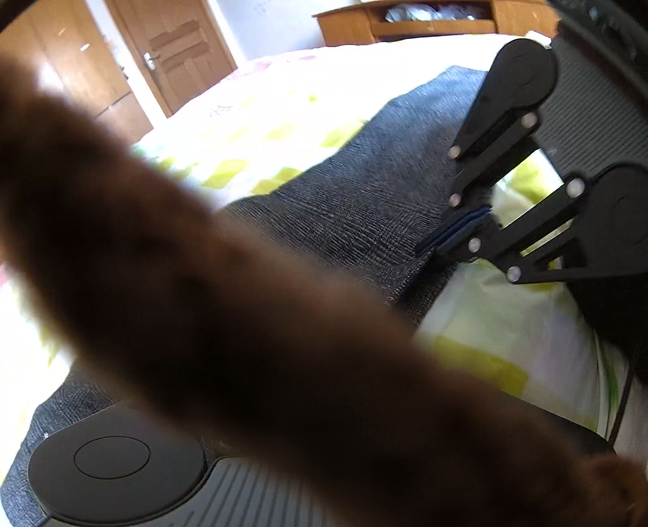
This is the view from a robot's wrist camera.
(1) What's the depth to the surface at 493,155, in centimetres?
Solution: 12.3 centimetres
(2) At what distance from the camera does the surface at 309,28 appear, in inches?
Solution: 67.4 inches
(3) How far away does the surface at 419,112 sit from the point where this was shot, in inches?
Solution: 11.9 inches
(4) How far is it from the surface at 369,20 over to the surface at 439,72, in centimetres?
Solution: 112.2 centimetres
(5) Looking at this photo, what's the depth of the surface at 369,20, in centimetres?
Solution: 105.8 centimetres
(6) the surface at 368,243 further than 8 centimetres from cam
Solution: yes
